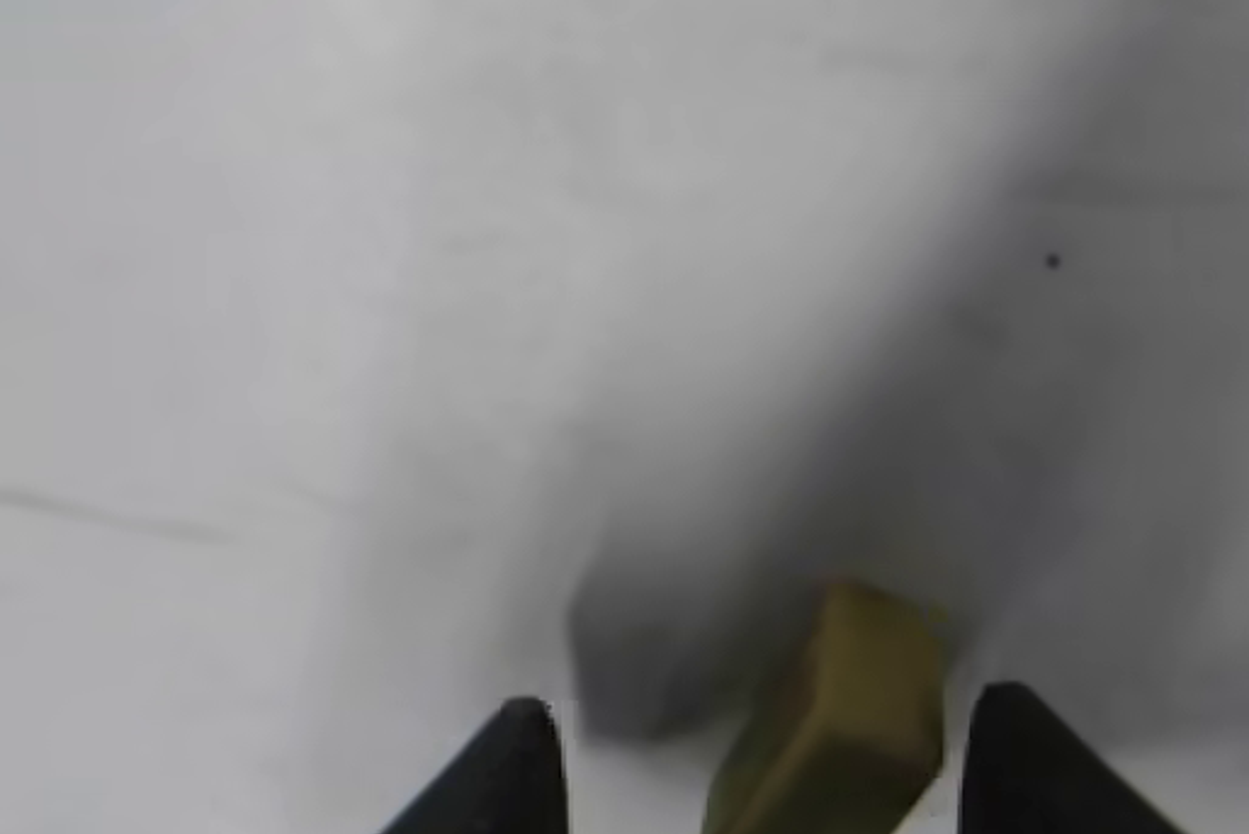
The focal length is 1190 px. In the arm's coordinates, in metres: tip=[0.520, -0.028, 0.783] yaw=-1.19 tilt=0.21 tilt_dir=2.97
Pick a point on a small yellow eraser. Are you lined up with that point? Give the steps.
Small yellow eraser: pixel (839, 747)
Going straight down, the gripper lands at: (767, 788)
Offset right in the picture ~ 0.007 m
Offset up in the picture ~ 0.014 m
Picture right, in the arm's axes = (cos(yaw), sin(yaw)) = (cos(-1.19), sin(-1.19)) = (0.372, -0.928)
Picture up, in the arm's axes = (-sin(yaw), cos(yaw)) = (0.928, 0.372)
Move = offset right * picture right + offset up * picture up = 0.007 * (0.372, -0.928) + 0.014 * (0.928, 0.372) = (0.016, -0.001) m
New position = tip + move = (0.520, -0.028) + (0.016, -0.001) = (0.536, -0.029) m
Distance to move = sqrt(0.016**2 + (-0.001)**2) = 0.016 m
Lined up (within 0.02 m)? 0.016 < 0.02, so yes
